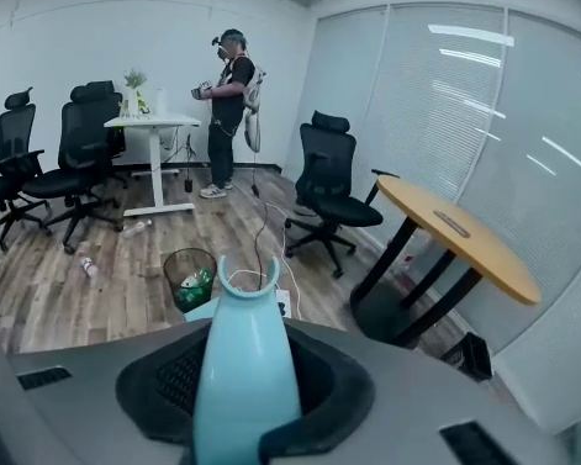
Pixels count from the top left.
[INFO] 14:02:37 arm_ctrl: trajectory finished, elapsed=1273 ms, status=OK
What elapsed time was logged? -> 1273 ms
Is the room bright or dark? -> Bright
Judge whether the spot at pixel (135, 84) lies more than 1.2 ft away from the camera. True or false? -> true
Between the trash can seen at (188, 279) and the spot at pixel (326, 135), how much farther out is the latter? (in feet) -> 2.2 ft
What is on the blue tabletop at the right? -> The tabletop at the right is a light wood colour, not blue, and has a grey strip set into it.
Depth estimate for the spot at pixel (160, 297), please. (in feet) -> 2.6 ft
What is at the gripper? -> A teal piece with a forked end
